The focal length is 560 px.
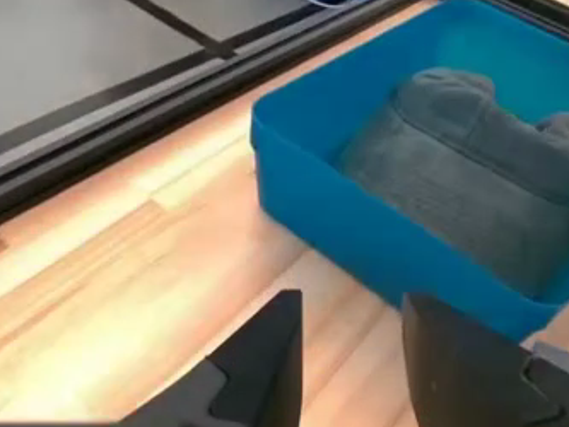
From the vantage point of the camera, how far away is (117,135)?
13.40 inches

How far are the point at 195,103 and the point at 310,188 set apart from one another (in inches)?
5.42

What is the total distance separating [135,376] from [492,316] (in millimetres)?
161

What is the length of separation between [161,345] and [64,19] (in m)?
2.145

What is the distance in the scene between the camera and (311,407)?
0.255m

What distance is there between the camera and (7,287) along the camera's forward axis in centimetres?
27.9

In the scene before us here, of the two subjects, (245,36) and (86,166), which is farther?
(245,36)

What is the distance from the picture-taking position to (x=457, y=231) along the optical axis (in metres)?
0.292

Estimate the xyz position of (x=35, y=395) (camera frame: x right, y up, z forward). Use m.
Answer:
(-0.109, -0.080, 0.244)

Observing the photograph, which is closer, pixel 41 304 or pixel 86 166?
pixel 41 304

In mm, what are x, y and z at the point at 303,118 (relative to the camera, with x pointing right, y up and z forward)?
(11, 56, 331)

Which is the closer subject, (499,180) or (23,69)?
(499,180)

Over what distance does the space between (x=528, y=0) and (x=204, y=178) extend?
0.436 meters

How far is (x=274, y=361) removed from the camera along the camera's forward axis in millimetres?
74

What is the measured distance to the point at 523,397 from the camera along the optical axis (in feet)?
0.203

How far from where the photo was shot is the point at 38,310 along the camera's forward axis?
10.73 inches

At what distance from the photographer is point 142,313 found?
279mm

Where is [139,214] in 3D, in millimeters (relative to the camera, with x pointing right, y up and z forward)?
(-84, -1, 324)

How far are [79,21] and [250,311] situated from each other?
6.957 feet

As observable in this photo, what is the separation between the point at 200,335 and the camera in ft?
0.900

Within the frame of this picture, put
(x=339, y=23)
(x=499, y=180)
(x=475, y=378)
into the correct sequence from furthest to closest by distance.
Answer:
(x=339, y=23) → (x=499, y=180) → (x=475, y=378)

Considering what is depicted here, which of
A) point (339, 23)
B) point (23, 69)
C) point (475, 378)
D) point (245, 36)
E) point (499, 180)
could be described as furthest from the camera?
point (245, 36)

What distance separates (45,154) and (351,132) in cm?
19.0
